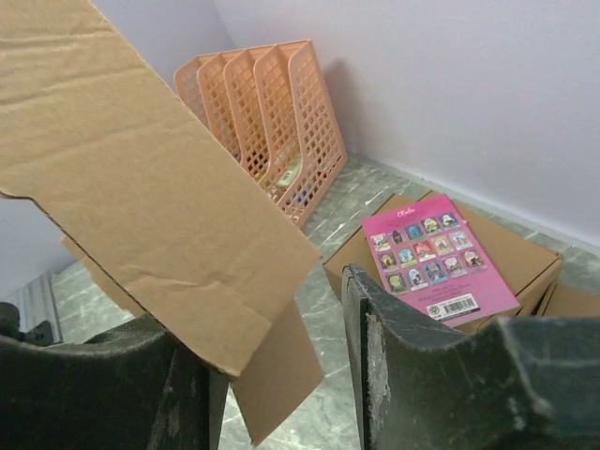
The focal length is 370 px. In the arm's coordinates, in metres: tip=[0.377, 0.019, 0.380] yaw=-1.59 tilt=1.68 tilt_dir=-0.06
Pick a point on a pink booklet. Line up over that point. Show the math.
Pink booklet: at (432, 262)
Where the gripper would land: below the image
Offset right in the image ~ 0.078 m
Offset up in the image ~ 0.200 m
Image right, in the arm's axes = (cos(yaw), sin(yaw)) = (cos(-1.59), sin(-1.59)) = (-0.019, -1.000)
Image up, in the arm's axes = (-sin(yaw), cos(yaw)) = (1.000, -0.019)
Move = offset right * image right + offset up * image up = 0.078 * (-0.019, -1.000) + 0.200 * (1.000, -0.019) = (0.199, -0.082) m
New position = tip + move = (0.377, 0.019) + (0.199, -0.082) = (0.576, -0.063) m
Length of the move = sqrt(0.199**2 + (-0.082)**2) = 0.215 m
Lined up to begin with (within 0.02 m)? 0.215 >= 0.02, so no
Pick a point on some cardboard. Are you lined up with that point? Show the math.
Cardboard: at (563, 300)
Where the gripper would land: below the image
Offset right in the image ~ 0.219 m
Offset up in the image ~ 0.157 m
Image right, in the arm's axes = (cos(yaw), sin(yaw)) = (cos(-1.59), sin(-1.59)) = (-0.019, -1.000)
Image up, in the arm's axes = (-sin(yaw), cos(yaw)) = (1.000, -0.019)
Move = offset right * image right + offset up * image up = 0.219 * (-0.019, -1.000) + 0.157 * (1.000, -0.019) = (0.153, -0.222) m
New position = tip + move = (0.377, 0.019) + (0.153, -0.222) = (0.530, -0.203) m
Length of the move = sqrt(0.153**2 + (-0.222)**2) = 0.270 m
Lined up (within 0.02 m)? 0.270 >= 0.02, so no
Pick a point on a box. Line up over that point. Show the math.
Box: at (528, 266)
Where the gripper would land: below the image
Offset right in the image ~ 0.180 m
Offset up in the image ~ 0.172 m
Image right, in the arm's axes = (cos(yaw), sin(yaw)) = (cos(-1.59), sin(-1.59)) = (-0.019, -1.000)
Image up, in the arm's axes = (-sin(yaw), cos(yaw)) = (1.000, -0.019)
Move = offset right * image right + offset up * image up = 0.180 * (-0.019, -1.000) + 0.172 * (1.000, -0.019) = (0.169, -0.183) m
New position = tip + move = (0.377, 0.019) + (0.169, -0.183) = (0.546, -0.164) m
Length of the move = sqrt(0.169**2 + (-0.183)**2) = 0.249 m
Lined up to begin with (within 0.02 m)? 0.249 >= 0.02, so no
